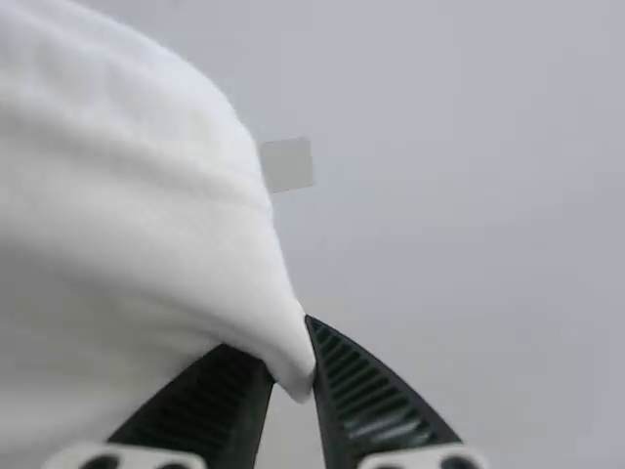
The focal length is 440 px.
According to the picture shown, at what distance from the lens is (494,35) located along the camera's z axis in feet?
1.660

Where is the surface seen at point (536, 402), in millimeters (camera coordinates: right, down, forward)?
(234, 182, 482)

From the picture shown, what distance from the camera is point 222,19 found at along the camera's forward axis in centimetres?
49.2

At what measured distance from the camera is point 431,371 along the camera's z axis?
500 mm

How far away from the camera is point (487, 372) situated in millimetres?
493

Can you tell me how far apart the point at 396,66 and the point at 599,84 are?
0.760 feet

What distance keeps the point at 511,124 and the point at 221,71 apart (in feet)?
1.090

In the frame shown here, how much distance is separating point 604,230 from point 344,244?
0.940ft

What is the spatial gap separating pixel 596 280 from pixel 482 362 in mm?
151

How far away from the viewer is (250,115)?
1.627ft

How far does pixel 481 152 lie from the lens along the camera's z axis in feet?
1.650

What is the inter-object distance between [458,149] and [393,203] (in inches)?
3.83

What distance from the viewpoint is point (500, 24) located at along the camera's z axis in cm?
50.7

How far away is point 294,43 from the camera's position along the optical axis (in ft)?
1.620

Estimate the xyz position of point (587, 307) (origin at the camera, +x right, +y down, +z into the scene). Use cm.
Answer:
(28.9, 7.9, 48.1)

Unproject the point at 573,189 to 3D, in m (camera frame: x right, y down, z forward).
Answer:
(0.278, -0.051, 0.489)

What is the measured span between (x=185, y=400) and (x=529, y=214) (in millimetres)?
480

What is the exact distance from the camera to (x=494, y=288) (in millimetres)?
496
